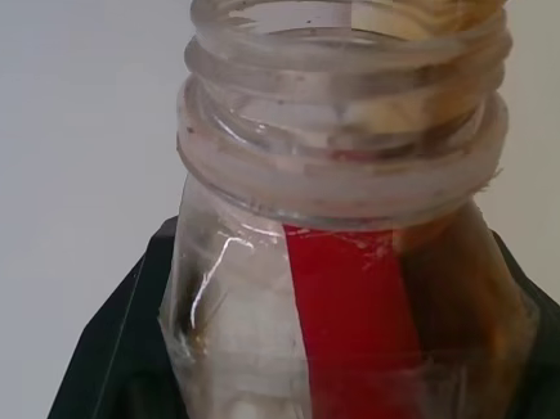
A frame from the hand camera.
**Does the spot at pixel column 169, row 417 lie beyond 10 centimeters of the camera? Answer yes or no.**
no

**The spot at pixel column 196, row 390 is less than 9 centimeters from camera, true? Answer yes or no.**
yes

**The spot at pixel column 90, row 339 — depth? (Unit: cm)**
roughly 6.8 centimeters

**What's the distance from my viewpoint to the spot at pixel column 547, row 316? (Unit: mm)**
roughly 75 millimeters

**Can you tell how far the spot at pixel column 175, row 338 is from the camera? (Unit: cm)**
roughly 6.7 centimeters

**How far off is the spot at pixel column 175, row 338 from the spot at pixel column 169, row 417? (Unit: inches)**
roughly 0.4 inches

